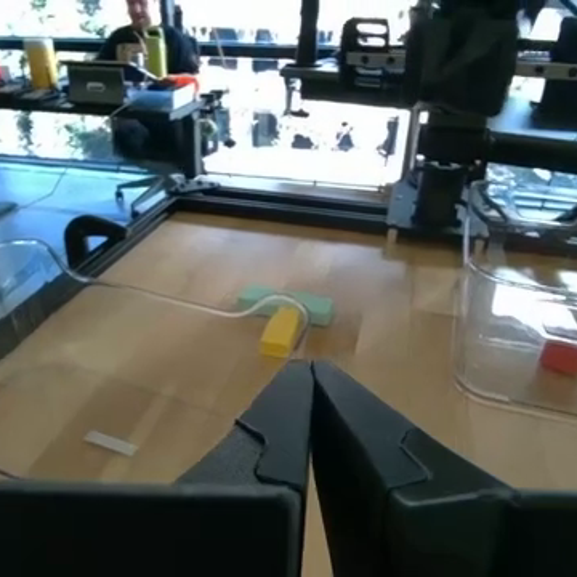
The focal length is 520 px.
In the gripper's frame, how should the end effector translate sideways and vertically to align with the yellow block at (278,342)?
Move 8 millimetres to the right and 143 millimetres down.
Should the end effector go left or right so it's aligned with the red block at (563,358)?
Hmm, right.
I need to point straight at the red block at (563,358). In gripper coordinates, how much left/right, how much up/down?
To center the red block at (563,358) on the tool axis, the gripper moves 232 millimetres to the right and 132 millimetres down.
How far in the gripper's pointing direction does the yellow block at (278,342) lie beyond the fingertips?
Approximately 322 millimetres.
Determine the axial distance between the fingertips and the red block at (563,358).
That'd be 271 millimetres.
